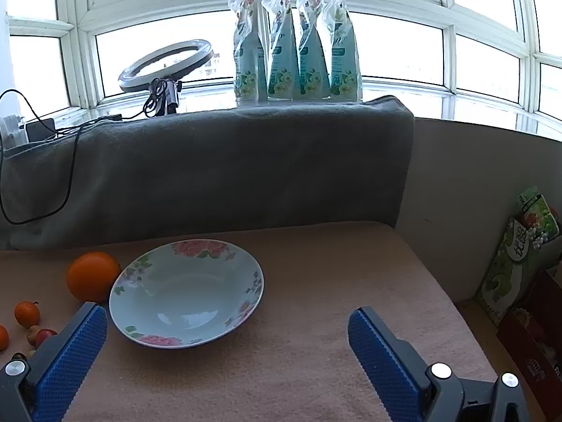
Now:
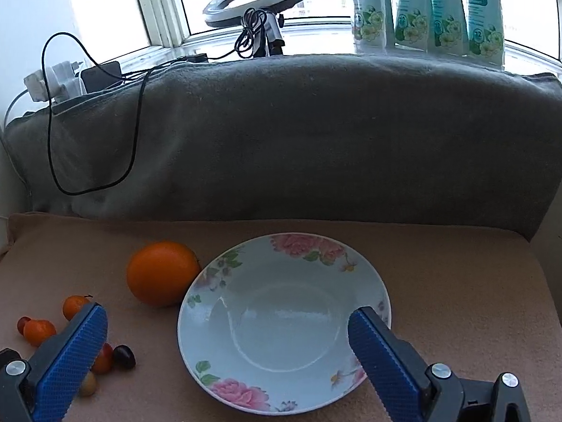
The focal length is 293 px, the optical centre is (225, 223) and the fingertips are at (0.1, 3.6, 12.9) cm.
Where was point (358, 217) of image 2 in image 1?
[237, 227]
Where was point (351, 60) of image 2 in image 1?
[222, 113]
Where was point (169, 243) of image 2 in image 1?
[97, 252]
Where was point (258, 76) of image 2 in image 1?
[159, 129]
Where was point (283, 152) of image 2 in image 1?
[177, 182]
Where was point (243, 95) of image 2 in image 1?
[148, 143]
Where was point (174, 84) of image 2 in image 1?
[100, 136]
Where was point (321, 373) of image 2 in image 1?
[219, 322]
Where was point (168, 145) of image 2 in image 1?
[94, 183]
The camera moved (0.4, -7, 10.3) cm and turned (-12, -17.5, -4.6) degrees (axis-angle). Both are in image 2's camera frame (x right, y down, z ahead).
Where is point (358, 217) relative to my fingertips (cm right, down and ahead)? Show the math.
Same point in image 1: (237, 227)
Lens distortion: small
Corrected for the turn = (237, 227) rotated by (12, 17.5, 4.6) degrees = (334, 168)
Disparity in y = 168 - 217 = -49 px
Pixels from centre = 168 - 223 = -55 px
Depth = (focal length * move down - pixels from centre * move ahead) / disparity = (293 * (-7) - (-55) * 10.3) / (-49) = (-2051 - (-566.5)) / (-49) = -1484.5 / (-49) = 30.3 cm
Right of the camera ≈ 14.8 cm
Down from the camera ≈ -0.7 cm
Offset = (right, down, depth) - fingertips = (14.8, -0.7, 30.3) - (0.1, 3.6, 12.9) = (14.7, -4.3, 17.4) cm
Between the fingers? no
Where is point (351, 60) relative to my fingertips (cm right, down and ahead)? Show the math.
Same point in image 1: (222, 113)
Lens distortion: too large to triangulate
Depth by eye ≈ 20.6 cm
Right of the camera ≈ 10.9 cm
Down from the camera ≈ -14.1 cm
Offset = (right, down, depth) - fingertips = (10.9, -14.1, 20.6) - (0.1, 3.6, 12.9) = (10.8, -17.7, 7.7) cm
Between the fingers? no
